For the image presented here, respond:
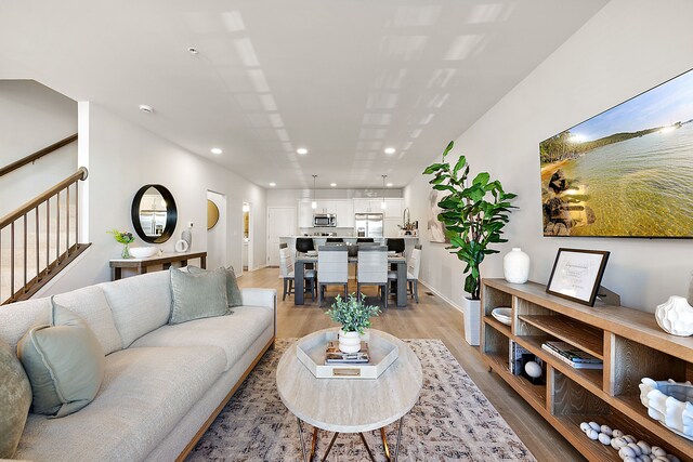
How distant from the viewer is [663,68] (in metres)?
1.49

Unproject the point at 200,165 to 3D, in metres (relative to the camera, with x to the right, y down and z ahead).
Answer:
(-2.80, -1.27, 5.55)

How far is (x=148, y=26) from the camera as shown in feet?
6.68

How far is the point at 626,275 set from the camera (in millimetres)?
1681

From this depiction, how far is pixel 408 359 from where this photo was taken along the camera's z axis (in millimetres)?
1675

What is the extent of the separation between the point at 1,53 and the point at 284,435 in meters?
3.69

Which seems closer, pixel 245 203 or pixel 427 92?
pixel 427 92

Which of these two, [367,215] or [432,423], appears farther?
[367,215]

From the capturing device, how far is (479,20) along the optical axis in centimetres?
195

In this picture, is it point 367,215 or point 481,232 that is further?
point 367,215

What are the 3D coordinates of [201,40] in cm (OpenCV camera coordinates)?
(-109, -144, 218)

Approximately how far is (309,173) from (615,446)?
6.49 meters

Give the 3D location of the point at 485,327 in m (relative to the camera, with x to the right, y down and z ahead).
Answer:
(1.21, 0.84, 2.50)

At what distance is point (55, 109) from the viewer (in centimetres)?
384

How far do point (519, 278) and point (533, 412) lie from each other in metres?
0.92

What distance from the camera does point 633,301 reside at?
1.63 metres

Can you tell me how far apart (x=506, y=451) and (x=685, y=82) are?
2.02m

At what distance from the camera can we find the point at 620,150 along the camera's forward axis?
5.38ft

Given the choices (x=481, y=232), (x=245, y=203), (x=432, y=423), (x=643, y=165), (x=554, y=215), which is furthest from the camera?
(x=245, y=203)

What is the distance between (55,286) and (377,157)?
4.78 metres

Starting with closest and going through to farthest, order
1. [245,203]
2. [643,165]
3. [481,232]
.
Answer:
[643,165], [481,232], [245,203]

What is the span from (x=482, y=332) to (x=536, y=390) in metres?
0.62

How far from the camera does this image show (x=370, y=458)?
4.90ft
